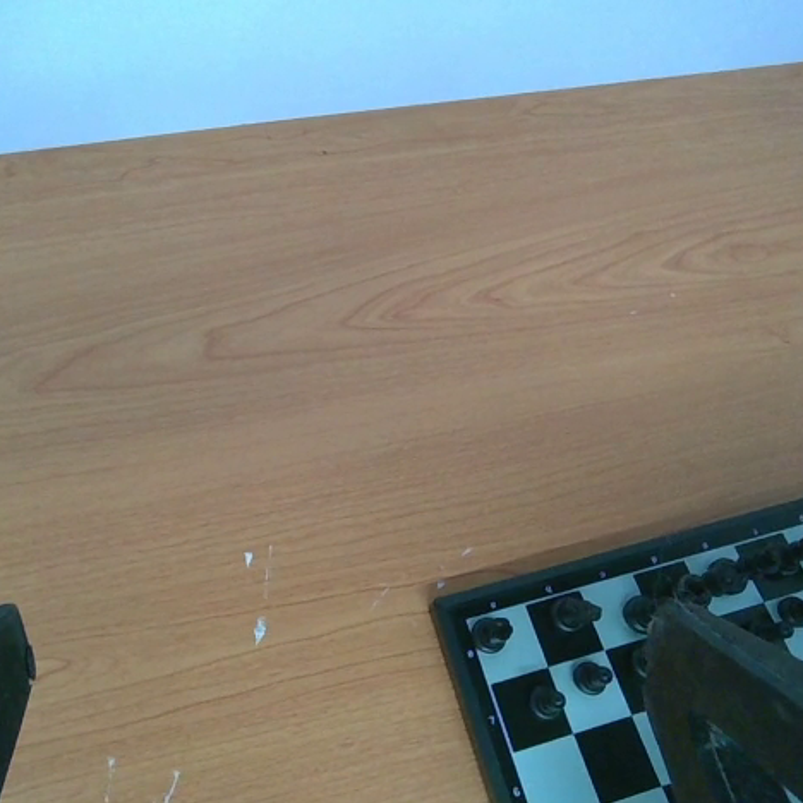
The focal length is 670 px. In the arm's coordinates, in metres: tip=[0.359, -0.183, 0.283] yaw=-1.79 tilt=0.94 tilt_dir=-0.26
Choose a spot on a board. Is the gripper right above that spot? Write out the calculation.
Board: at (584, 760)
Spot straight below the gripper: (303, 735)
Gap right in the picture: about 0.134 m
Gap up in the picture: about -0.011 m
Picture right, in the arm's axes = (cos(yaw), sin(yaw)) = (cos(-1.79), sin(-1.79)) = (-0.217, -0.976)
Picture up, in the arm's axes = (-sin(yaw), cos(yaw)) = (0.976, -0.217)
Move = gap right * picture right + gap up * picture up = 0.134 * (-0.217, -0.976) + (-0.011) * (0.976, -0.217) = (-0.040, -0.128) m
Goal = tip + move = (0.359, -0.183) + (-0.040, -0.128) = (0.319, -0.311) m
Distance to move = sqrt((-0.040)^2 + (-0.128)^2) = 0.134 m
Lined up (within 0.02 m)? 0.134 >= 0.02, so no
